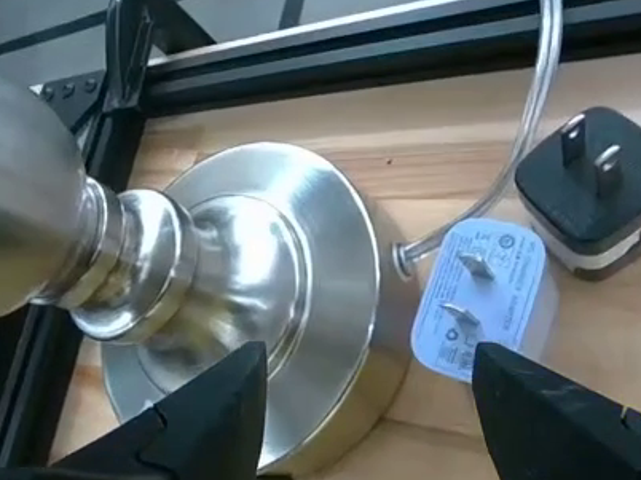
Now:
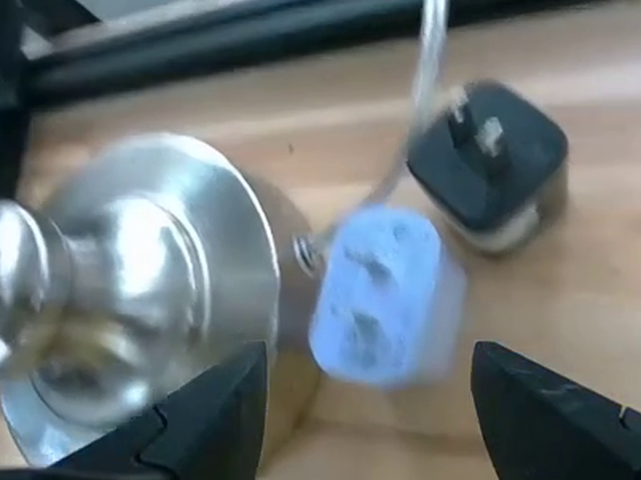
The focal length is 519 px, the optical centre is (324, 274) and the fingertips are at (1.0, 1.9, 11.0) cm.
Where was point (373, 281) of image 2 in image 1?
[477, 284]
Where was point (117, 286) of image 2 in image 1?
[231, 274]
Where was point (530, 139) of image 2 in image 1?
out of view
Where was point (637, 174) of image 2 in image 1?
out of view
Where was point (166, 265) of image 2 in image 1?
[276, 258]
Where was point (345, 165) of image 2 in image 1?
[443, 179]
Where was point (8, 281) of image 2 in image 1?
[147, 258]
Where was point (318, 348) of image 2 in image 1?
[418, 346]
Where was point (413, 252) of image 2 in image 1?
[518, 261]
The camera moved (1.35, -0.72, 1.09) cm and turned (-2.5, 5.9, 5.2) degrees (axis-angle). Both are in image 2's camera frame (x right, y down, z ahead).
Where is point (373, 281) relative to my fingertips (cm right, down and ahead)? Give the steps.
Same point in image 1: (477, 284)
Lens distortion: small
Corrected for the turn = (477, 284) rotated by (2.5, -5.9, -5.2) degrees = (420, 250)
Shift in x = 420 − 373 = 47 px
Pixels from centre = 420 − 324 = 96 px
Depth = (focal length × move right − pixels from centre × move ahead) ÷ shift = (519 × 1.35 − 96 × 1.09) ÷ 47 = (700.65 − 104.64) ÷ 47 = 596.01 ÷ 47 = 12.7 cm
Right of the camera = (x − centre x) × depth ÷ focal length = (373 − 324) × 12.7 ÷ 519 = 1.2 cm
Down from the camera = (y − centre y) × depth ÷ focal length = (281 − 274) × 12.7 ÷ 519 = 0.2 cm
From the fingertips = (right, down, depth) − fingertips = (1.2, 0.2, 12.7) − (1.0, 1.9, 11.0) = (0.2, -1.7, 1.7) cm
Between the fingers? no
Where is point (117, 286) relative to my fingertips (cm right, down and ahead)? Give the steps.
Same point in image 1: (231, 274)
Lens distortion: small
Corrected for the turn = (231, 274) rotated by (2.5, -5.9, -5.2) degrees = (174, 262)
Shift in x = 174 − 117 = 57 px
Pixels from centre = 174 − 324 = -150 px
Depth = (focal length × move right − pixels from centre × move ahead) ÷ shift = (519 × 1.35 − (-150) × 1.09) ÷ 57 = (700.65 − (-163.5)) ÷ 57 = 864.15 ÷ 57 = 15.2 cm
Right of the camera = (x − centre x) × depth ÷ focal length = (117 − 324) × 15.2 ÷ 519 = -6.1 cm
Down from the camera = (y − centre y) × depth ÷ focal length = (286 − 274) × 15.2 ÷ 519 = 0.4 cm
From the fingertips = (right, down, depth) − fingertips = (-6.1, 0.4, 15.2) − (1.0, 1.9, 11.0) = (-7.1, -1.5, 4.2) cm
Between the fingers? no
